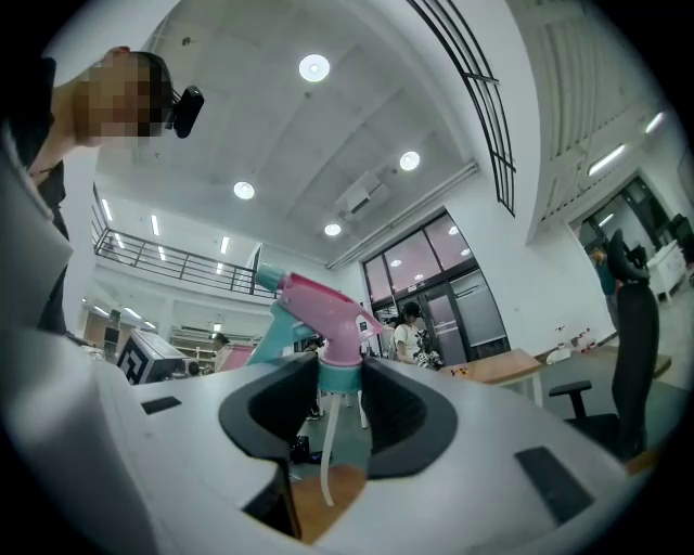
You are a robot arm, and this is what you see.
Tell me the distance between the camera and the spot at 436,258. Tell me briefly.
Maybe 3.6 m.
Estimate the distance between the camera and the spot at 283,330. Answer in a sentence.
The depth is 0.1 m.
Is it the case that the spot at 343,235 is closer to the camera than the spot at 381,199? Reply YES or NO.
NO
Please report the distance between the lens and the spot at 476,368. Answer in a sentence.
It's 1.1 m away.
